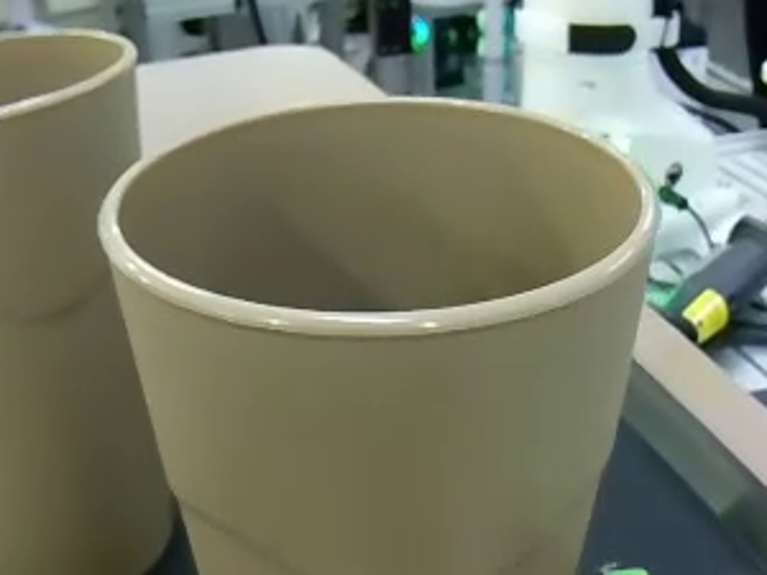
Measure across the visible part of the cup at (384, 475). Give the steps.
Actual size: about 7.2 cm
Edge pixels: (188, 531), (619, 410)
Apparent size = sqrt((619 - 188)^2 + (531 - 410)^2) = 448 px
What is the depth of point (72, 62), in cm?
25.1
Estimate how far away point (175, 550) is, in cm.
28.6
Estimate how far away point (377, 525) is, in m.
0.127
